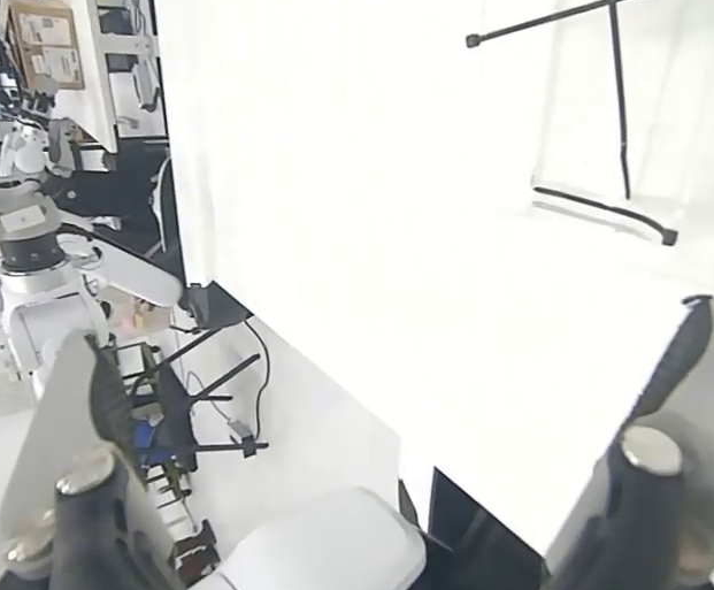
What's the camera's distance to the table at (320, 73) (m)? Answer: approx. 0.393 m
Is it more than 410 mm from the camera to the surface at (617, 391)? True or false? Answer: false
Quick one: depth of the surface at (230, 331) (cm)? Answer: approx. 291.4 cm
